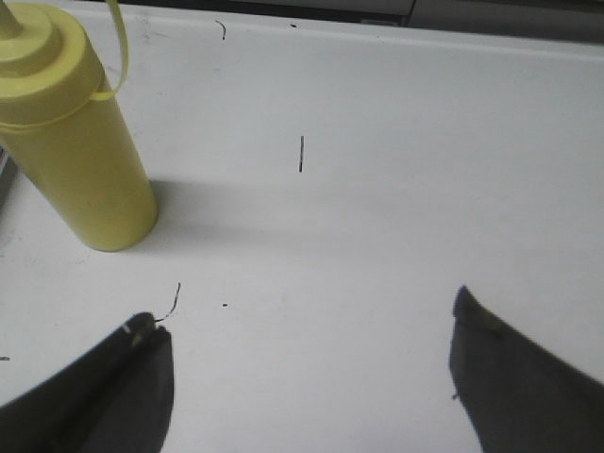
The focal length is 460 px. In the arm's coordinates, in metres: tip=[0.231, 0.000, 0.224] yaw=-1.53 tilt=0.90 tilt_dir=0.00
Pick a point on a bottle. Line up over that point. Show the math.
Bottle: pixel (66, 137)
Going straight down, the gripper lands at: (294, 434)
Gap right in the picture ~ -0.115 m
Gap up in the picture ~ 0.122 m
Picture right, in the arm's axes = (cos(yaw), sin(yaw)) = (cos(-1.53), sin(-1.53)) = (0.041, -0.999)
Picture up, in the arm's axes = (-sin(yaw), cos(yaw)) = (0.999, 0.041)
Move = gap right * picture right + gap up * picture up = -0.115 * (0.041, -0.999) + 0.122 * (0.999, 0.041) = (0.117, 0.120) m
Target = tip + move = (0.231, 0.000) + (0.117, 0.120) = (0.348, 0.120) m
Distance to move = sqrt(0.117**2 + 0.120**2) = 0.168 m
Lined up before moving (within 0.02 m)? 0.168 >= 0.02, so no
